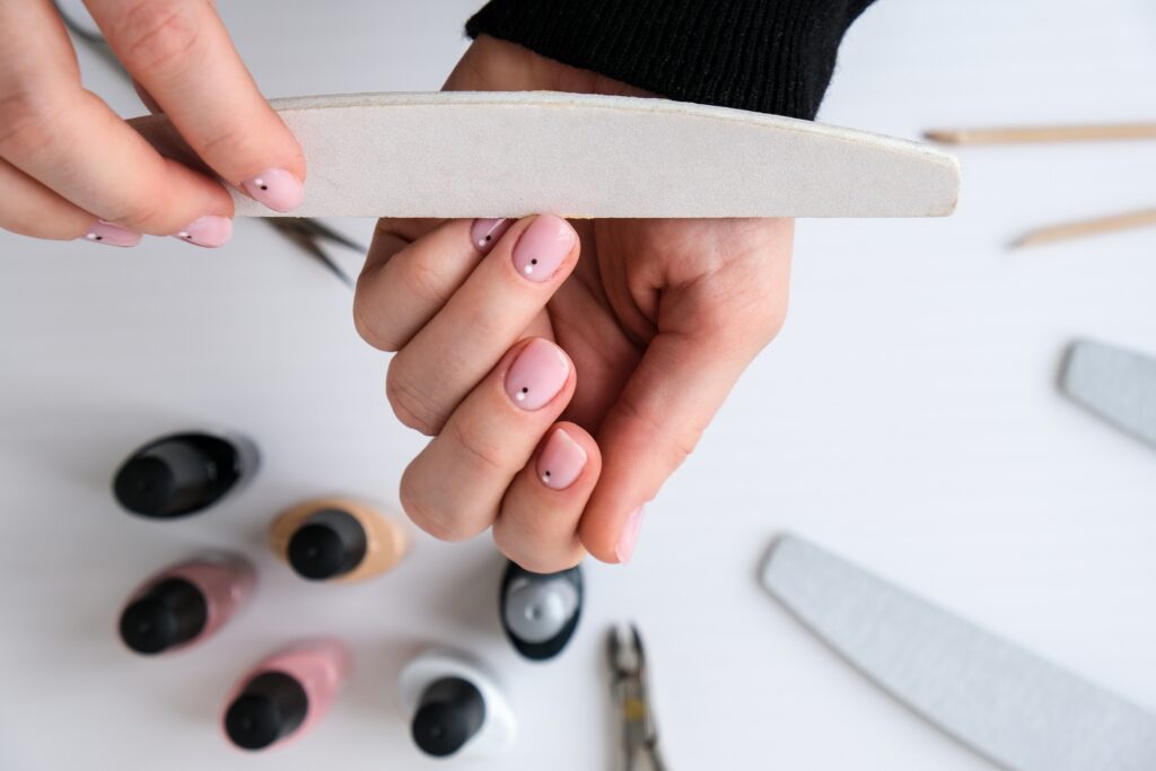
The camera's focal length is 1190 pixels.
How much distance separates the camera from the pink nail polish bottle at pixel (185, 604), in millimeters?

336 millimeters

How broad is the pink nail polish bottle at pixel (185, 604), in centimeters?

2.3 centimeters

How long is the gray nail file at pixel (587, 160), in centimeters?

15.5 centimeters

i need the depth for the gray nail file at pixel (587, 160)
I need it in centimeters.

22.6 centimeters

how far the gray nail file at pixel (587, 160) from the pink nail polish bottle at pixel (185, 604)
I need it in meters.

0.189 meters

